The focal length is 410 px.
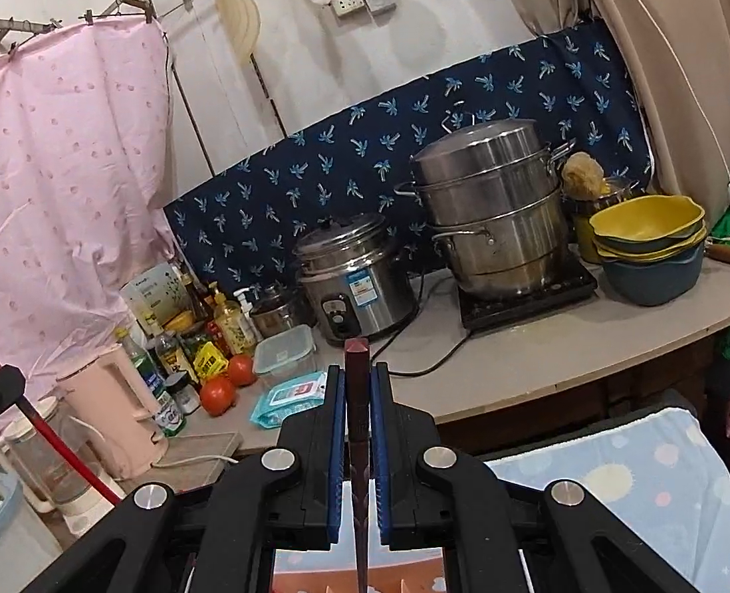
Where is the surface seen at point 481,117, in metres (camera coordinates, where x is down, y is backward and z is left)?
(-0.460, -0.965, -0.304)

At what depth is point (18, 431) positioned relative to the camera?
47.8cm

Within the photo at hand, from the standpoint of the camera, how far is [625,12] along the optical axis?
662mm

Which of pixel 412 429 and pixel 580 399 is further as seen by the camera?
pixel 580 399

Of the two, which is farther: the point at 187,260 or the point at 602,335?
the point at 187,260

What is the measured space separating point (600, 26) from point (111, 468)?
153.1 centimetres

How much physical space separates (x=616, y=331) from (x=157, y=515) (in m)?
0.717

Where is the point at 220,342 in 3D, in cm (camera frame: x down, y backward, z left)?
(12.9, -109.4, 40.1)

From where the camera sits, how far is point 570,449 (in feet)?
1.525

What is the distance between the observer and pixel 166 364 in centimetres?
98.2

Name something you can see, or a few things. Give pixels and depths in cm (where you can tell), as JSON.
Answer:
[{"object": "blue dotted cloth", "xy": [655, 482], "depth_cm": 35.0}, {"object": "dark brown chopstick", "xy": [360, 508]}]

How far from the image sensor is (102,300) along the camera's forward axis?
960 mm

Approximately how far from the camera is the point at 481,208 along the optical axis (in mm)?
709

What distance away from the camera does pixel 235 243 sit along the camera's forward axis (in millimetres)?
1243

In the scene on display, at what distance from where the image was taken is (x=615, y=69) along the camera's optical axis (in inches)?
31.19

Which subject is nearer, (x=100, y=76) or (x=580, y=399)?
(x=580, y=399)

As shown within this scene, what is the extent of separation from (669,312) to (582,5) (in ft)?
2.752

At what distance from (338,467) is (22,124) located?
47.15 inches
